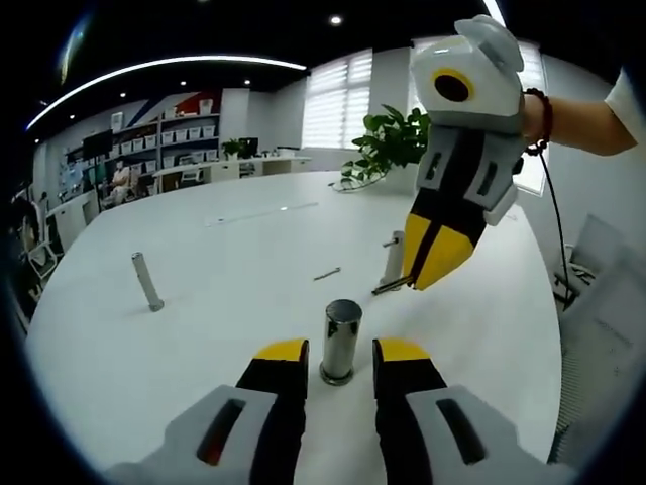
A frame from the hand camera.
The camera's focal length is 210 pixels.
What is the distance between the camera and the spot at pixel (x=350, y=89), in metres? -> Roughly 2.788 metres.
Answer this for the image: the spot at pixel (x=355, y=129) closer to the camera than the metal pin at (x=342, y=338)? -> No
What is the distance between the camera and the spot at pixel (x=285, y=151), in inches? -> 136.4 inches, roughly.
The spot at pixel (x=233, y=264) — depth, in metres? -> About 0.255 metres.
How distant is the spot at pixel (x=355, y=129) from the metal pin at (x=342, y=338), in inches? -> Roughly 134.1 inches.
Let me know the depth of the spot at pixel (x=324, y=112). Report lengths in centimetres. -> The depth is 333.0 centimetres.
